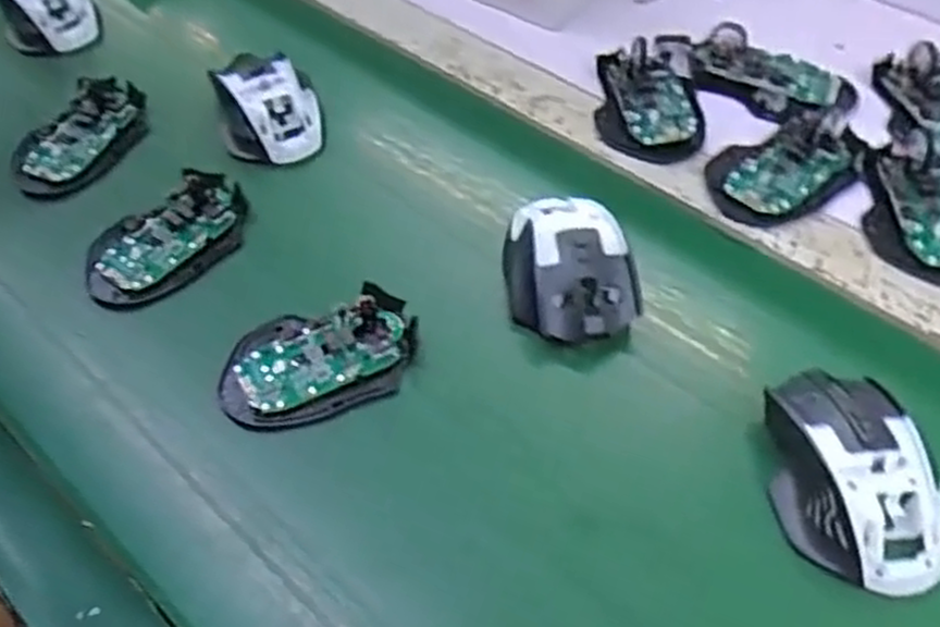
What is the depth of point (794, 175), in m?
0.535
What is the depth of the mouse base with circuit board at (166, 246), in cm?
53.4
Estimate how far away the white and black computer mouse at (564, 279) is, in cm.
49.8
